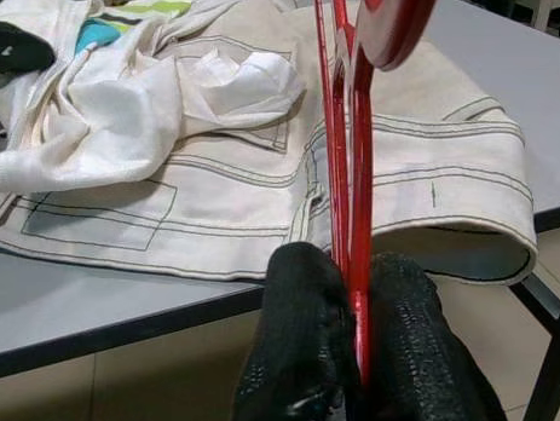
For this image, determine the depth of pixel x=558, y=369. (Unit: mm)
Roughly 510 mm.
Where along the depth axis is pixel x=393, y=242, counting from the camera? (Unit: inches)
Roughly 8.9 in.
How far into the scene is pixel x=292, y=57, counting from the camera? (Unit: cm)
Roughly 41.2 cm.
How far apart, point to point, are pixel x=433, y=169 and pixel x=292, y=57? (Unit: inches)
Roughly 8.9 in.
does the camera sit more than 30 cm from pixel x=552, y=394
Yes.
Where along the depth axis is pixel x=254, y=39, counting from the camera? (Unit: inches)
Roughly 17.5 in.
